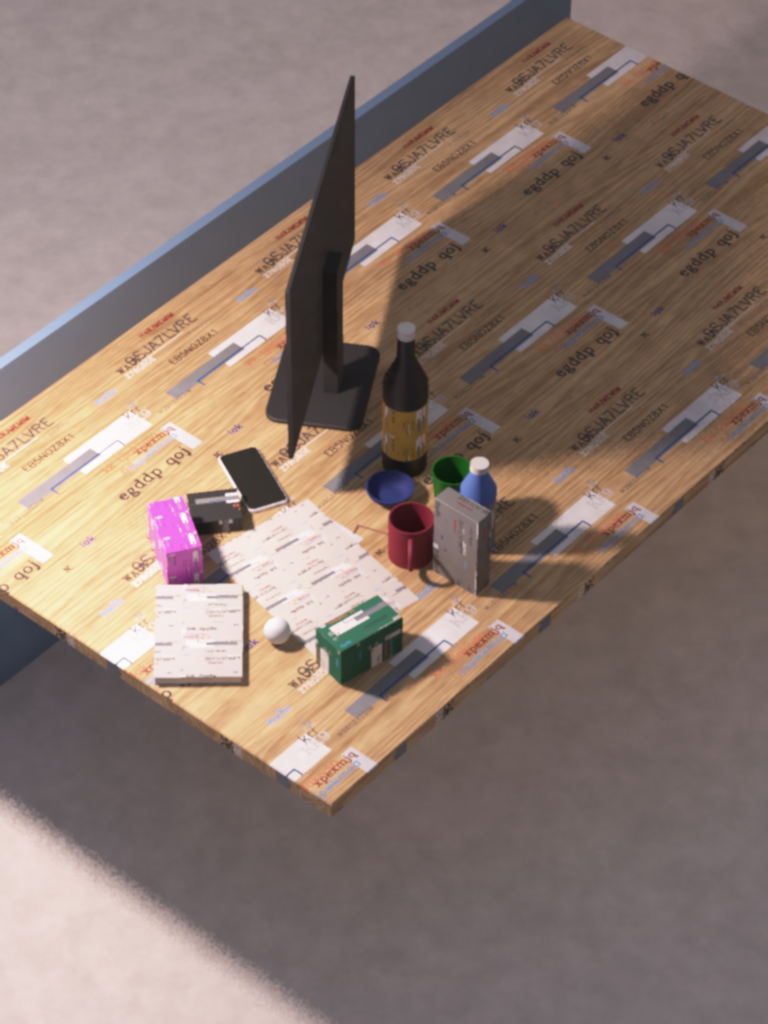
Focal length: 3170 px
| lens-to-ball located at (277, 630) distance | 5.03 metres |
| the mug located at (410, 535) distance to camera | 5.13 metres |
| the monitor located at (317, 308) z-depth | 5.30 metres |
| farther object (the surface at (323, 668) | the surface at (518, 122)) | the surface at (518, 122) |
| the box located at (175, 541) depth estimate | 5.11 metres |
